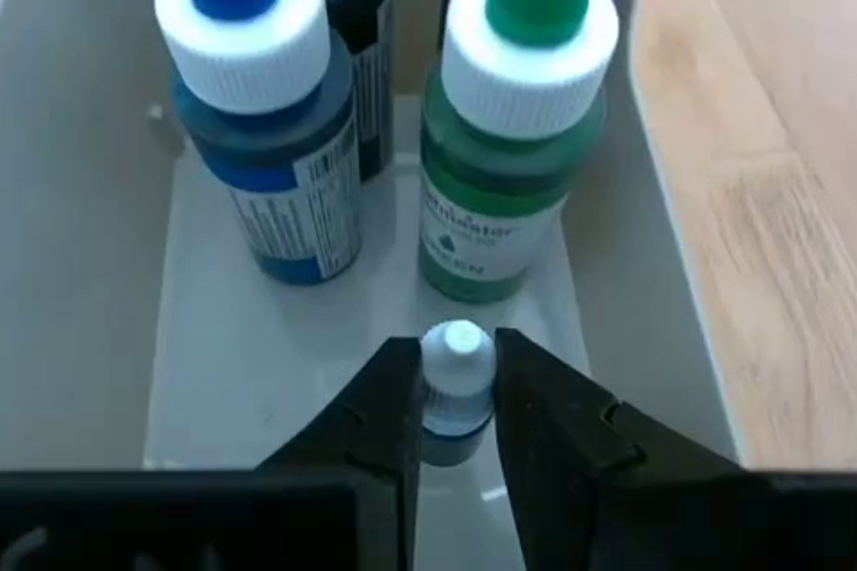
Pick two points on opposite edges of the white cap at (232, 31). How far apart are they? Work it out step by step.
Actual size ≈ 2.4 cm
Endpoints: (169, 44), (325, 14)
Apparent size = sqrt((325 - 169)^2 + (44 - 14)^2) = 159 px
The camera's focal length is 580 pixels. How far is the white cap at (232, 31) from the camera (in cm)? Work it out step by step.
Distance from the camera = focal length * actual size / apparent size = 580 * 2.4 / 159 = 8.8 cm
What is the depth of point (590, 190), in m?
0.158
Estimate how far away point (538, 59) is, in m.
0.085
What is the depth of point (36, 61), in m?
0.121
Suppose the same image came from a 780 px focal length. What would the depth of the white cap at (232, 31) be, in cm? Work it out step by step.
Distance from the camera = focal length * actual size / apparent size = 780 * 2.4 / 159 = 11.8 cm
